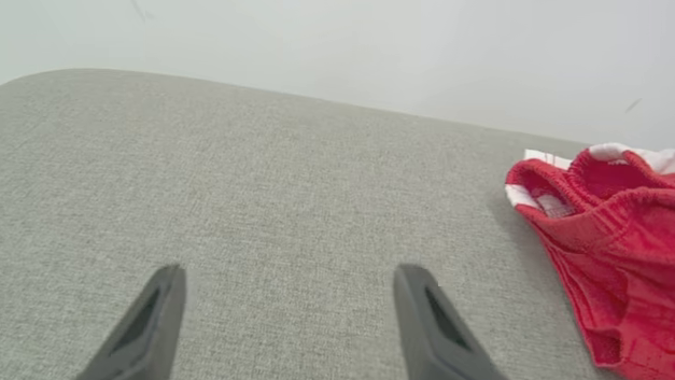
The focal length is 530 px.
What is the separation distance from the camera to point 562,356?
0.216 meters

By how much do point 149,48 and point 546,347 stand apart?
0.526 meters

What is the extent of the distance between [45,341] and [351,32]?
1.544 ft

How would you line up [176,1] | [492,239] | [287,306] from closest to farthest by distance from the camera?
[287,306] → [492,239] → [176,1]

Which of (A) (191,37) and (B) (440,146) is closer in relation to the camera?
(B) (440,146)

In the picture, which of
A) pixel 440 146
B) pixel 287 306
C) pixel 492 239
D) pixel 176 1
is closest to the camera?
pixel 287 306

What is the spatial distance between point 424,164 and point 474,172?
3.1 cm

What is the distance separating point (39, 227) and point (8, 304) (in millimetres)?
49

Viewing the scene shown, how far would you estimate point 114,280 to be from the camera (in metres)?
0.210

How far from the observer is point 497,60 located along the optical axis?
588 mm

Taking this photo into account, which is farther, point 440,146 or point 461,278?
point 440,146

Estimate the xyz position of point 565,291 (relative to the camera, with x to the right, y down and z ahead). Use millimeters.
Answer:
(102, 46, 246)

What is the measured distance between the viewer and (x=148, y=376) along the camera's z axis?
0.252ft

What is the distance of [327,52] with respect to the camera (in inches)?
23.13

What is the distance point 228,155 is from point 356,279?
123 millimetres

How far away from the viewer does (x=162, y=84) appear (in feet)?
1.350

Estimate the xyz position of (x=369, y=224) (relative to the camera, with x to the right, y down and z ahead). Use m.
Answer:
(0.015, 0.017, 0.268)

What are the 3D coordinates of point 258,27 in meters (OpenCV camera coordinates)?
(-0.087, -0.176, 0.577)

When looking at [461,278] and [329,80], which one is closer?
[461,278]

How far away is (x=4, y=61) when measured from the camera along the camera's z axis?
23.64 inches

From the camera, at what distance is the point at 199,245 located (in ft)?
0.774

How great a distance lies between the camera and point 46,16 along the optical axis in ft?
1.887

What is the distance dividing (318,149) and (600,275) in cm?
17.2
